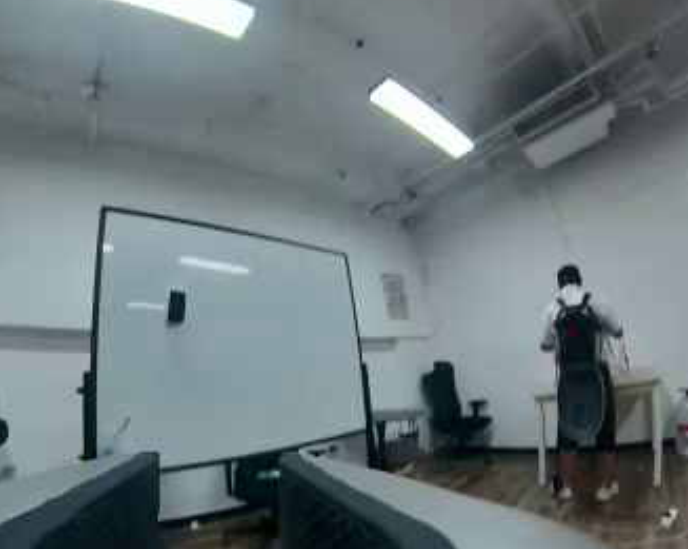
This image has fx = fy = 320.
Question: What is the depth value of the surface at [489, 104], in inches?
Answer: 123.1 in

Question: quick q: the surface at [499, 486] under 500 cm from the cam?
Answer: yes

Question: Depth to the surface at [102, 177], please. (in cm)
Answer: 195.4 cm

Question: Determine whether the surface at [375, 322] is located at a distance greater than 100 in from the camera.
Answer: yes

